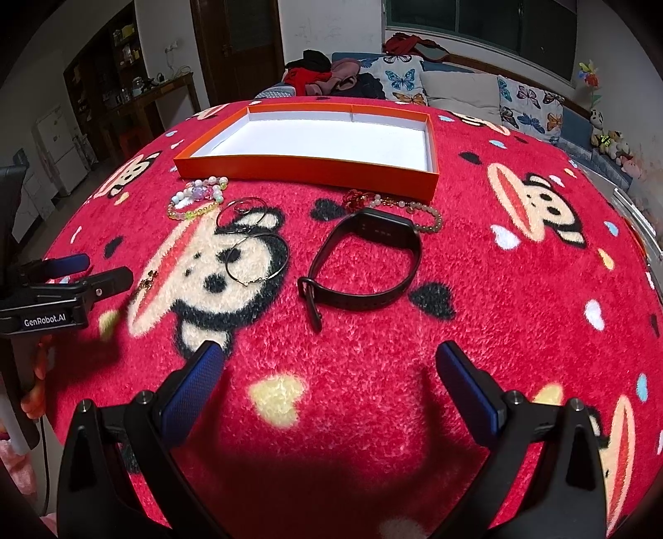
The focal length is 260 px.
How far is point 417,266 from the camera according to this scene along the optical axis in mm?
160

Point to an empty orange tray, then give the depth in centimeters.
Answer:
(306, 168), 22.1 centimeters

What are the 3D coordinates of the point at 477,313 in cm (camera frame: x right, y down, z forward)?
(9.5, 2.8, 14.6)

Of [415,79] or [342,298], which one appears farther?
[415,79]

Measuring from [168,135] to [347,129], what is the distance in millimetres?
413

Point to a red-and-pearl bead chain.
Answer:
(393,203)

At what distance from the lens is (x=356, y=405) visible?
4.56 inches

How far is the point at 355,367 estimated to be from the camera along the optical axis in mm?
129

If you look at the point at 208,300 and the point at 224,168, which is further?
the point at 224,168

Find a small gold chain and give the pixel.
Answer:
(145, 282)

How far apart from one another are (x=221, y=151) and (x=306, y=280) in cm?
27.6

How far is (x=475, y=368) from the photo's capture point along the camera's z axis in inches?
3.20

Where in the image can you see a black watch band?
[364, 265]

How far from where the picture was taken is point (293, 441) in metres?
0.105

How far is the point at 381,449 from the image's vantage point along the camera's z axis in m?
0.100

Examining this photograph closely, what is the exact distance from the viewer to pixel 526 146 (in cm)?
32.6

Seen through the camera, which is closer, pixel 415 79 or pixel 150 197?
pixel 150 197

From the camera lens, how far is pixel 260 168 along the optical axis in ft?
0.764

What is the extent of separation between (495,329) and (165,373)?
0.697 feet

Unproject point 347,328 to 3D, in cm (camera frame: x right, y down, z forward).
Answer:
(0.9, 3.4, 14.3)

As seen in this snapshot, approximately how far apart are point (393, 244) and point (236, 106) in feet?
1.832
